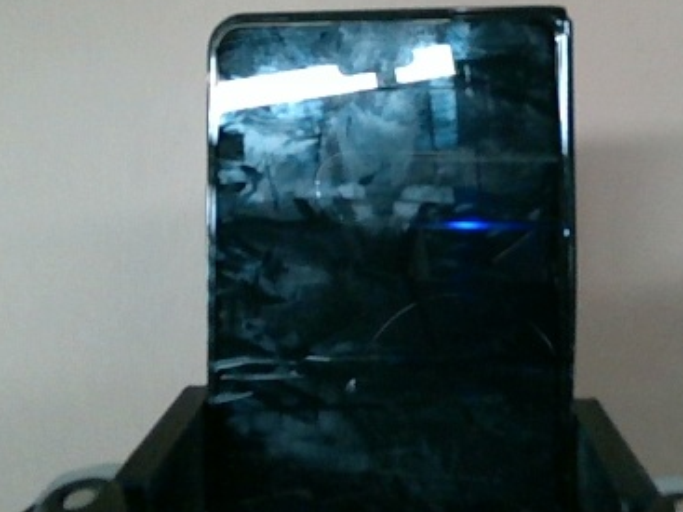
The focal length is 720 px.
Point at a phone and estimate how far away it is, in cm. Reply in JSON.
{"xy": [391, 177], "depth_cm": 14.3}
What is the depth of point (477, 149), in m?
0.143
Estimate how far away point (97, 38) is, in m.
0.299
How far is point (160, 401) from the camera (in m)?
0.284
